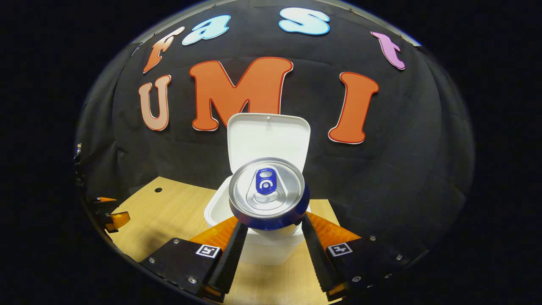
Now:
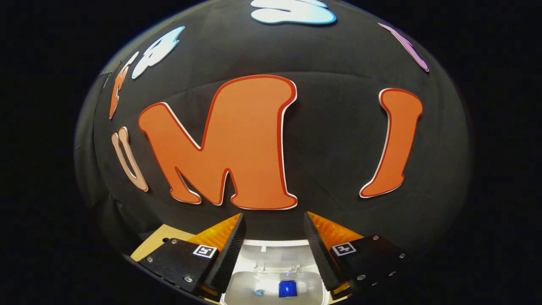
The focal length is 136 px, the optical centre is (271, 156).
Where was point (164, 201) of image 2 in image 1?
[176, 137]
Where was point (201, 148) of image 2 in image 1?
[235, 86]
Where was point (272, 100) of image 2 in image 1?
[280, 69]
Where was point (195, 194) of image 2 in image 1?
[216, 120]
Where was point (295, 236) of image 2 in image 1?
hidden
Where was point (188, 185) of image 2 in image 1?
[213, 112]
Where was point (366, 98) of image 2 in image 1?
[330, 75]
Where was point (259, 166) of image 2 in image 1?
[266, 100]
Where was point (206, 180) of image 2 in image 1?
[229, 108]
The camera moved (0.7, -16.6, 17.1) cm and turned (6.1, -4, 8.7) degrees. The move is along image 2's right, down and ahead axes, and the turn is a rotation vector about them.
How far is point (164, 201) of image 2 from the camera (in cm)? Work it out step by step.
In image 1: (176, 137)
Lens distortion: too large to triangulate
Depth by eye ≈ 34.3 cm
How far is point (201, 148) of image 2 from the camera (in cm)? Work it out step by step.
In image 1: (235, 86)
Lens distortion: too large to triangulate
Depth by eye ≈ 21.7 cm
